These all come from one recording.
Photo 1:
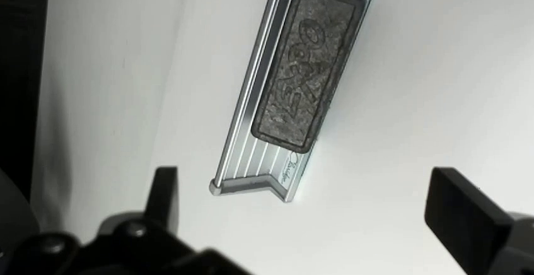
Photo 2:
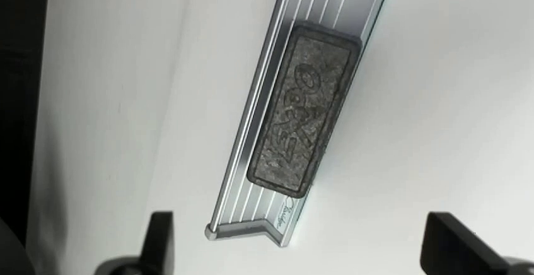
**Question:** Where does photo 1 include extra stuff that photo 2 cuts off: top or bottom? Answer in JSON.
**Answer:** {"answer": "bottom"}

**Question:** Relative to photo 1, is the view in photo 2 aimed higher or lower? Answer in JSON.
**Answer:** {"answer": "higher"}

